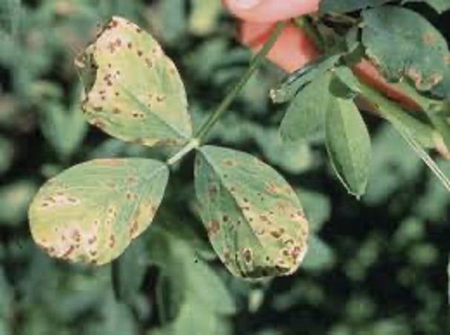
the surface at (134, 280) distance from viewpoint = 401 millimeters.
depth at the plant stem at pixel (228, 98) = 316 millimeters.
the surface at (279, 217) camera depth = 297 millimeters.
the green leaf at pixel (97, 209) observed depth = 297 millimeters.
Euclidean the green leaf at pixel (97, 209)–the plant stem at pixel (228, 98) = 35 millimeters.
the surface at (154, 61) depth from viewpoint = 309 millimeters.
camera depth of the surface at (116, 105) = 307 millimeters.
